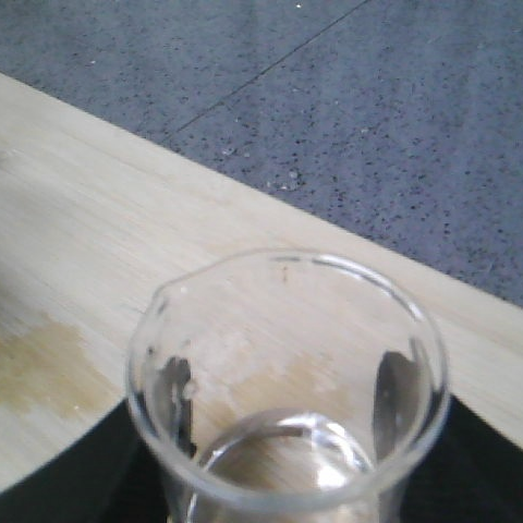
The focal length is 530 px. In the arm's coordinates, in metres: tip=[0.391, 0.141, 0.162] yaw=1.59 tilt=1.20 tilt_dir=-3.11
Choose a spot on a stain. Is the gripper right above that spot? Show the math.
Stain: pixel (13, 366)
Spot straight below the gripper: (296, 435)
Offset right in the picture ≈ -0.080 m
Offset up in the picture ≈ 0.030 m
Picture right, in the arm's axes = (cos(yaw), sin(yaw)) = (cos(1.59), sin(1.59)) = (-0.019, 1.000)
Picture up, in the arm's axes = (-sin(yaw), cos(yaw)) = (-1.000, -0.019)
Move = offset right * picture right + offset up * picture up = -0.080 * (-0.019, 1.000) + 0.030 * (-1.000, -0.019) = (-0.028, -0.081) m
Goal = tip + move = (0.391, 0.141) + (-0.028, -0.081) = (0.363, 0.060) m
Distance to move = sqrt((-0.028)^2 + (-0.081)^2) = 0.086 m
Lined up (within 0.02 m)? 0.086 >= 0.02, so no
